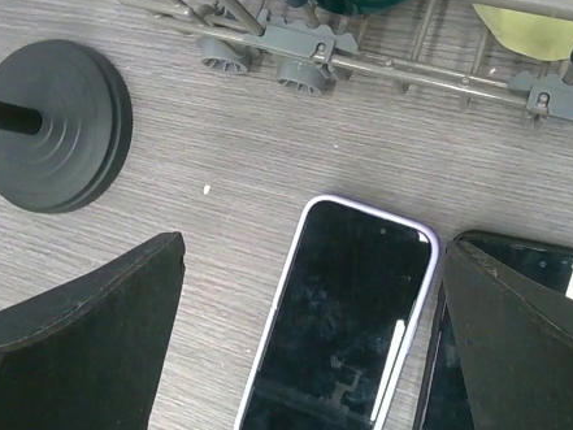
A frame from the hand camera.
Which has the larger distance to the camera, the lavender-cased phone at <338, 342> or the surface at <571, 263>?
The lavender-cased phone at <338, 342>

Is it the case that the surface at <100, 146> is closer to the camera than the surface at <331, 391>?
Nope

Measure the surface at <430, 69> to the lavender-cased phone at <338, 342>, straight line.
15.0 cm

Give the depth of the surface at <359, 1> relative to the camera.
22.1 cm

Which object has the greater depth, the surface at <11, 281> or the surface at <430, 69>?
The surface at <11, 281>

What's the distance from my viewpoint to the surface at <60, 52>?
32.5 cm

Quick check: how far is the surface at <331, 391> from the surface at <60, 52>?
26.2 cm

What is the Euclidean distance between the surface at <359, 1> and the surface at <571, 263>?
15.6 cm

